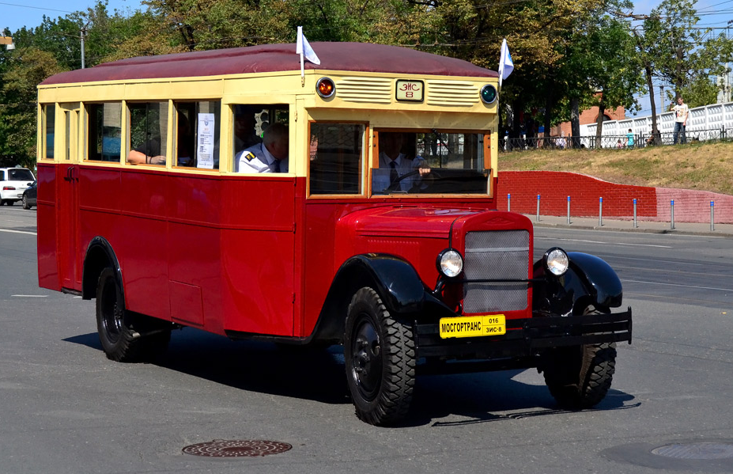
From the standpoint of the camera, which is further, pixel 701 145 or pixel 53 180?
pixel 701 145

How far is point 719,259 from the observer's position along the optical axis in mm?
21691

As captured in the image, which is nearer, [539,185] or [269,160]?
[269,160]

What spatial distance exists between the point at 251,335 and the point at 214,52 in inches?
94.2

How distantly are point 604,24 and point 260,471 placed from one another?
2235 inches

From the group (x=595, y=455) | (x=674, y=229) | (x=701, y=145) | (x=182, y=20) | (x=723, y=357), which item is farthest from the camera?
(x=182, y=20)

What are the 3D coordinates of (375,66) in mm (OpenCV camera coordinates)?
(70, -1258, 7918)

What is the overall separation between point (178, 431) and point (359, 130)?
252 cm

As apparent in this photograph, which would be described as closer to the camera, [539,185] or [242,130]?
[242,130]

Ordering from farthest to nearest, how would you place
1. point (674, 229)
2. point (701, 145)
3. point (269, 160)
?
1. point (701, 145)
2. point (674, 229)
3. point (269, 160)

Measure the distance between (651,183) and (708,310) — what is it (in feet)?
86.6

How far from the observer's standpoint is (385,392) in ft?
23.0

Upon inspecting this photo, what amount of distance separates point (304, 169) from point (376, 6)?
175 ft

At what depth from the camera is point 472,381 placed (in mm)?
9097

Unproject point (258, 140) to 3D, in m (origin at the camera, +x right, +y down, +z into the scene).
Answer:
(-0.82, -0.73, 8.15)

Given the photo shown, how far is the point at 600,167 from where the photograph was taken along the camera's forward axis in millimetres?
42723

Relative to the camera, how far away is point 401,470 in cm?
611

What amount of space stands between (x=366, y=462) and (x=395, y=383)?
769 mm

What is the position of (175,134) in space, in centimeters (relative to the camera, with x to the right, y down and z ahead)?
(-155, -83, 879)

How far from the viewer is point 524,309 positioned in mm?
7478

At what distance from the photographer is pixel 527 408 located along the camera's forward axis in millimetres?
7964

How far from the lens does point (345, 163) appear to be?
7936 mm

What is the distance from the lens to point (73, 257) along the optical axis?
10691 millimetres
